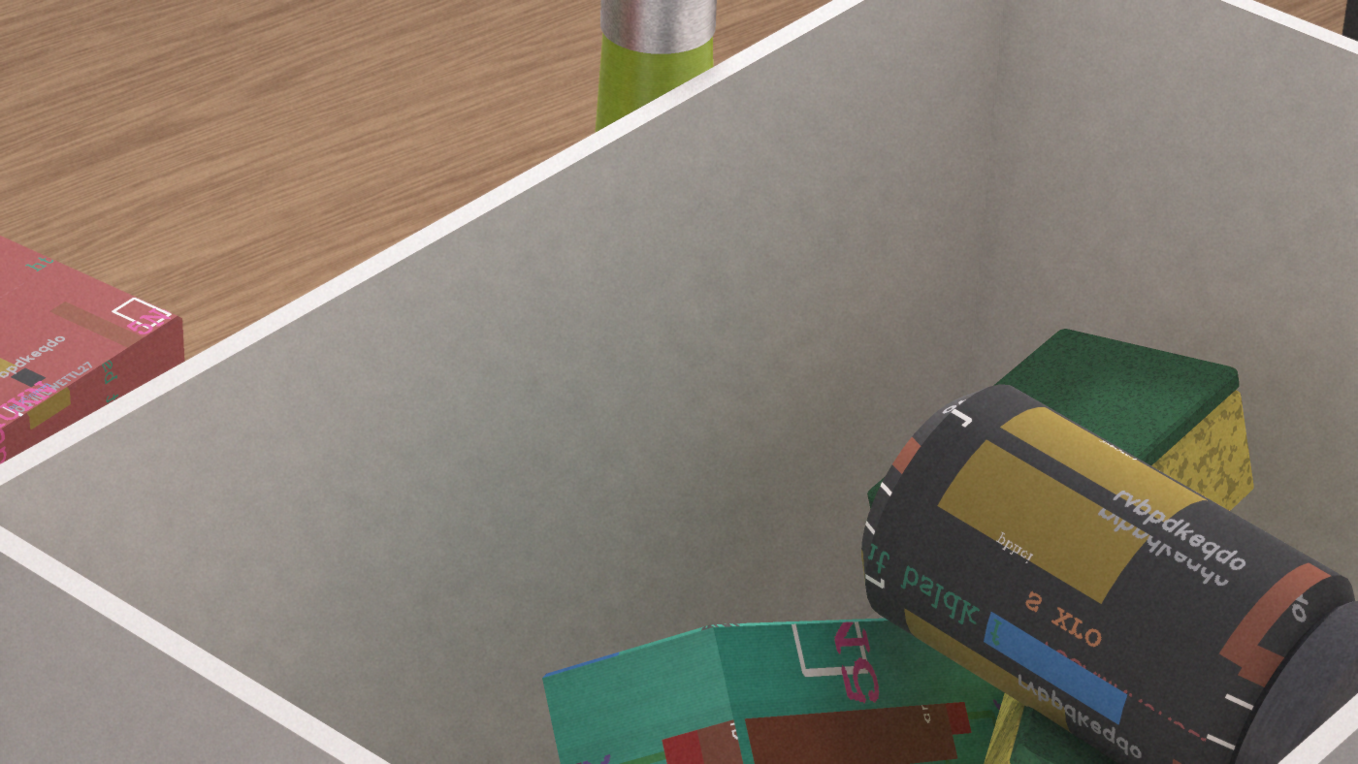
[request] Tell me which of the spot at <520, 145> and the spot at <773, 736> sits nearer to the lens.
A. the spot at <520, 145> B. the spot at <773, 736>
[reply] B
[request] Which is further off, the spot at <881, 207> or the spot at <208, 334>?
A. the spot at <208, 334> B. the spot at <881, 207>
[reply] A
[request] For this image, is the camera closer to the spot at <532, 594> or not, when compared with the spot at <1078, 568>?
A. Yes B. No
[reply] B
[request] How far is the spot at <1052, 48> from where the picture was taken?
A. 1.938 m B. 3.702 m C. 1.014 m
[reply] C
[request] What's the 3D distance the spot at <773, 736> to the spot at <1078, 568>?
A. 0.128 m B. 0.076 m C. 0.027 m D. 0.046 m
[reply] B
[request] If you measured straight from the spot at <1052, 48> to the spot at <881, 207> with a ruler, what would you get?
A. 0.065 m B. 0.140 m
[reply] A
[request] Judging from the image, how far is the spot at <532, 594> from the spot at <520, 145>?
A. 8.357 m B. 2.232 m C. 4.319 m
[reply] B
